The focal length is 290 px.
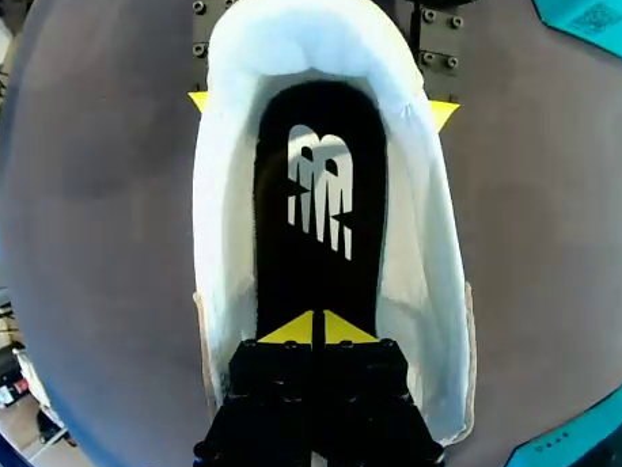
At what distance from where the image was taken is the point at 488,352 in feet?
0.551

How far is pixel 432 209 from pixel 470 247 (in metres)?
0.098

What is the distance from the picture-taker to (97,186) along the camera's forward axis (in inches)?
7.07

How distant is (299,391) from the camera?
0.070 meters

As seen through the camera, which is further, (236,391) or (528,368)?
(528,368)

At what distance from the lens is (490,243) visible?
15.7cm

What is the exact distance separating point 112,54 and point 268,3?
8.80 inches

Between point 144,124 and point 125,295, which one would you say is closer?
point 144,124

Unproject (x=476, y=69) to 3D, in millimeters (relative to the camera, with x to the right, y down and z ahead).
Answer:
(108, -105, 141)

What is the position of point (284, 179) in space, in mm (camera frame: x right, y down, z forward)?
(-11, -23, 122)

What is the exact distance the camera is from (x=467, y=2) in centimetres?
7.8

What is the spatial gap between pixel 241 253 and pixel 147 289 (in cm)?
12.4

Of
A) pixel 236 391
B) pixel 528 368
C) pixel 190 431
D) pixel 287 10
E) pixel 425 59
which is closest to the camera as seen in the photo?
pixel 287 10

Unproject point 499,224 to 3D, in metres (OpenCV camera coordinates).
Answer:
(0.120, -0.003, 0.155)

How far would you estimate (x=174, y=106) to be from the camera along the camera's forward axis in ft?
0.539

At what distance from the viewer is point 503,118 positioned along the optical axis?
0.473 ft

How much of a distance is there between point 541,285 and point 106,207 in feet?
1.091

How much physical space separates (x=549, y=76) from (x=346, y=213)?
7.64 inches

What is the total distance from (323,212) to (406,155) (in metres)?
0.049

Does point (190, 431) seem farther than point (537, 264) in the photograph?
Yes

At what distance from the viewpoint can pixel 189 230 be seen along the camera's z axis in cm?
17.5

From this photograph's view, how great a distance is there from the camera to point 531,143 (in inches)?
5.67

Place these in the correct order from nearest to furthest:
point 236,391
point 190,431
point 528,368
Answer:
point 236,391, point 528,368, point 190,431
